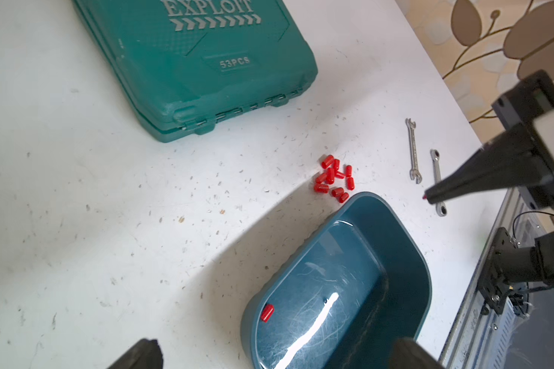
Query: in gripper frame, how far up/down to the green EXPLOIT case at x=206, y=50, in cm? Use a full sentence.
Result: The up/down move of the end effector in its own frame that lines it up with the green EXPLOIT case at x=206, y=50 is 10.9 cm up.
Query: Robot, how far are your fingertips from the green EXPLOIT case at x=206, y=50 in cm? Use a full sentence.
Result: Measured from the fingertips, the green EXPLOIT case is 27.9 cm away.
